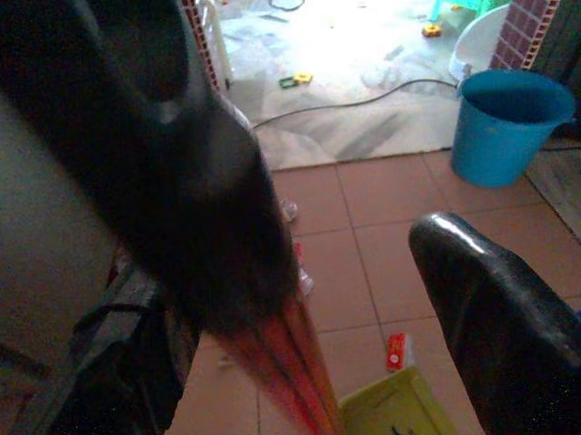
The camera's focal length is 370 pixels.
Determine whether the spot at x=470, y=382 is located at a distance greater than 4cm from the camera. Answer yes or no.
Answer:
yes
